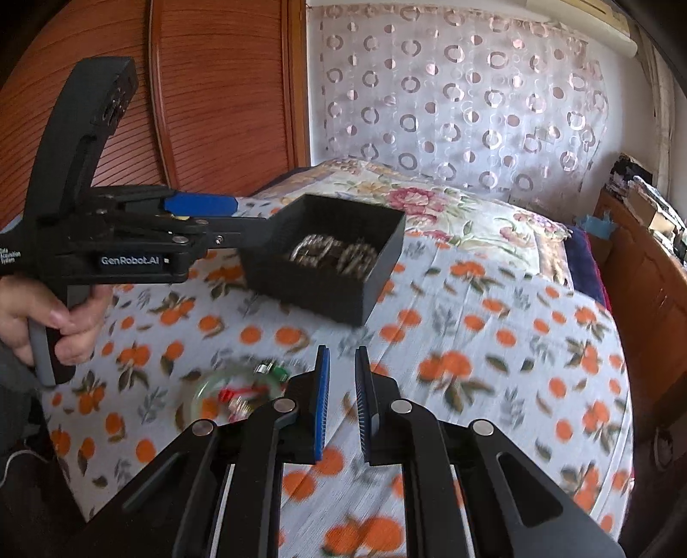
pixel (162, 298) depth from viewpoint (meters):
0.25
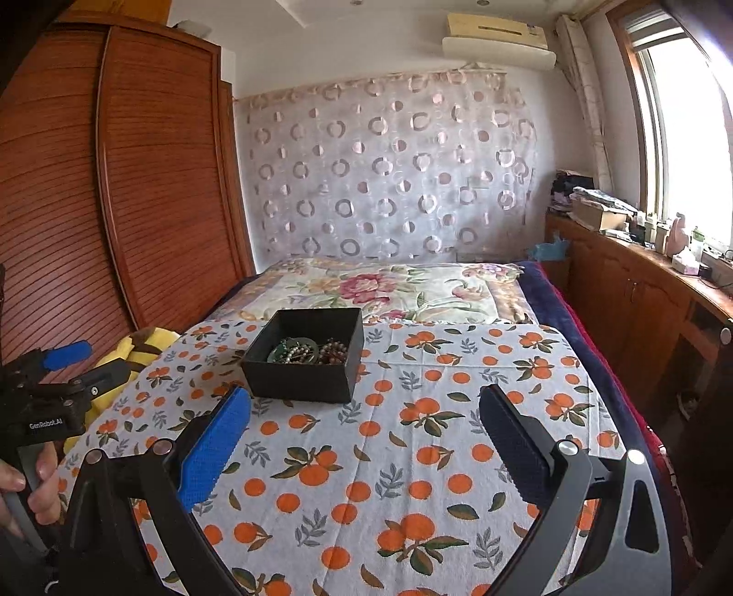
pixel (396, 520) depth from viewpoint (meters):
0.18
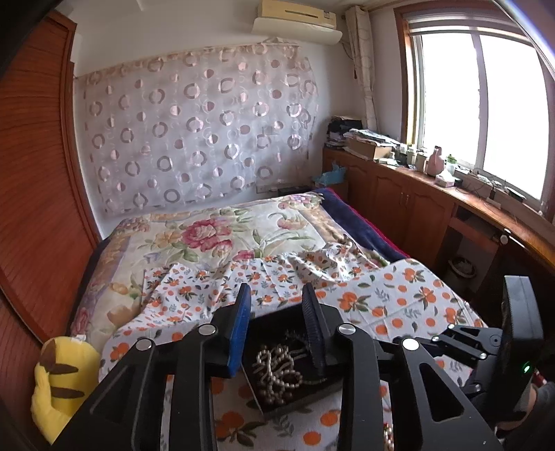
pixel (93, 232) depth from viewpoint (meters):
0.91
